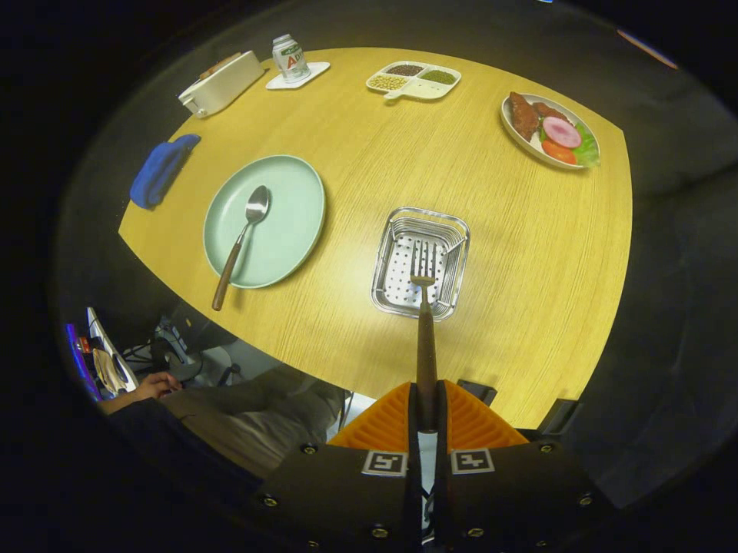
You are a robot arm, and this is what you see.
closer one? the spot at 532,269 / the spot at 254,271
It looks like the spot at 532,269 is nearer.
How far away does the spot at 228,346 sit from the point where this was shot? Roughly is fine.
Roughly 122 centimetres.
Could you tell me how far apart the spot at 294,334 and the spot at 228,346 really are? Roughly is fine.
About 119 centimetres, straight-line.
